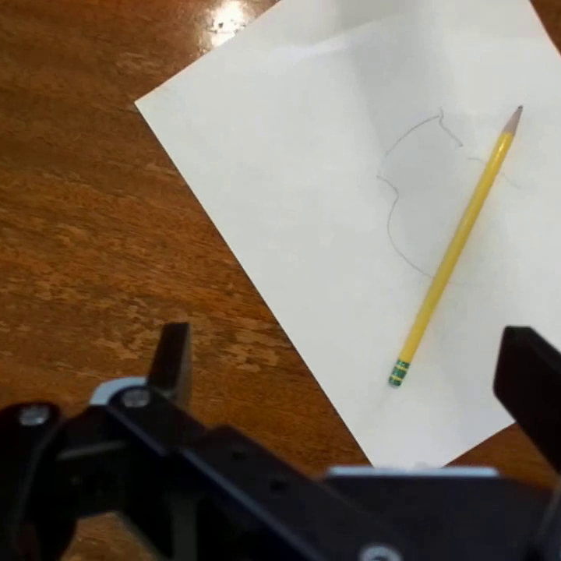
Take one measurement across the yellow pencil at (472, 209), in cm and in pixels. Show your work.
Real span ≈ 17.7 cm
Edges: (392, 386), (520, 106)
Apparent span = √((520 - 392)² + (386 - 106)²) = 308 px
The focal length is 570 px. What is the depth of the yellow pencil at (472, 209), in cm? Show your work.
Distance = focal length · real span / apparent span = 570 · 17.7 / 308 = 32.8 cm
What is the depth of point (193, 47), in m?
0.33
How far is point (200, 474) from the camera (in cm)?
8.8
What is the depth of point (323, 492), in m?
0.08
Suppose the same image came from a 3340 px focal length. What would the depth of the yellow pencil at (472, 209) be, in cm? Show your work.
Distance = focal length · real span / apparent span = 3340 · 17.7 / 308 = 191.9 cm
